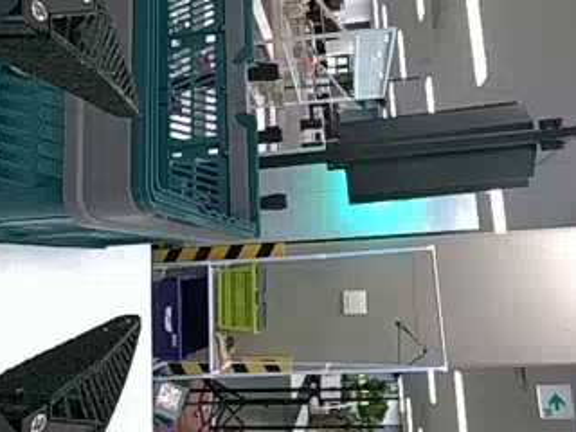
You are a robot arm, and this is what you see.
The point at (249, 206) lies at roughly 54 centimeters from the camera.
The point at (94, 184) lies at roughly 26 centimeters from the camera.
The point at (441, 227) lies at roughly 214 centimeters from the camera.
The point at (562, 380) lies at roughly 275 centimeters from the camera.
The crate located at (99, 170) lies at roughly 26 centimeters from the camera.
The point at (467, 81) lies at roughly 450 centimeters from the camera.
